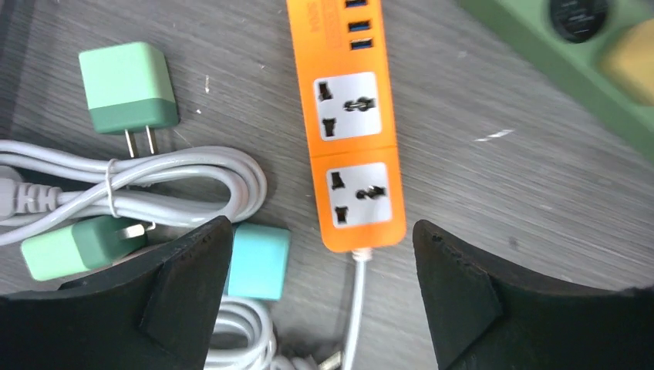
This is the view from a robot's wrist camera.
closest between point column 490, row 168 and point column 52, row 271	point column 52, row 271
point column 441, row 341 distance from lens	4.5 inches
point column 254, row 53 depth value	8.1 inches
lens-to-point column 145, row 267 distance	3.5 inches
